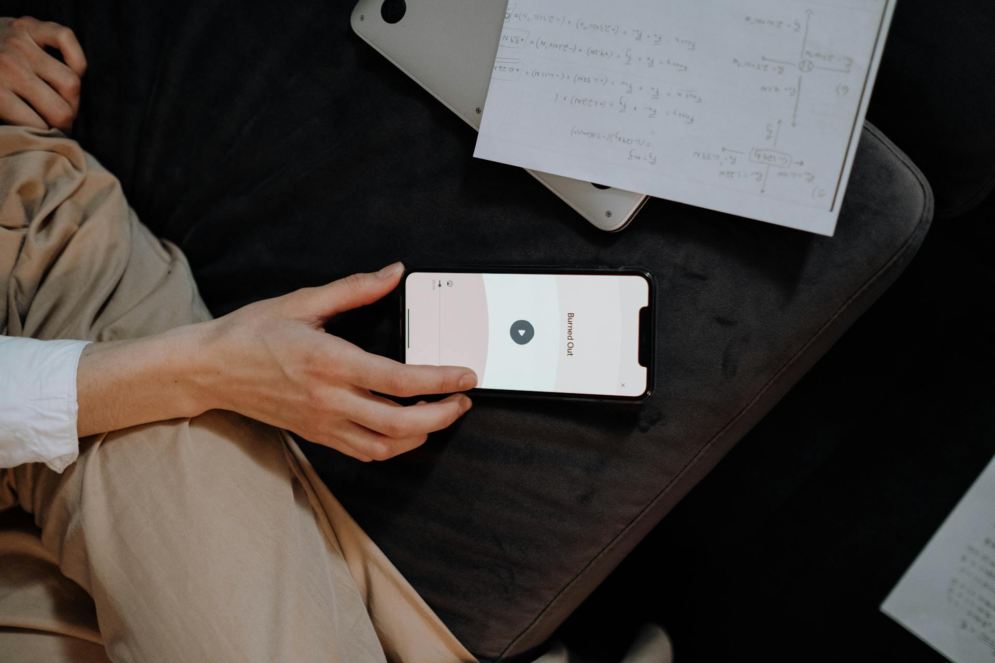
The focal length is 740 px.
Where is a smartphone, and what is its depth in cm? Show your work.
Pixel: (535, 329)
Opposite edges: (401, 313), (654, 339)
Size in the image = sqrt((654 - 401)**2 + (339 - 313)**2) = 254 px
Physical size ~ 14.5 cm
Distance = focal length * physical size / size in the image = 740 * 14.5 / 254 = 42.2 cm
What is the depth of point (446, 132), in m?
0.447
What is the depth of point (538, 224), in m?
0.431
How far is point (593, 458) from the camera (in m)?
0.421
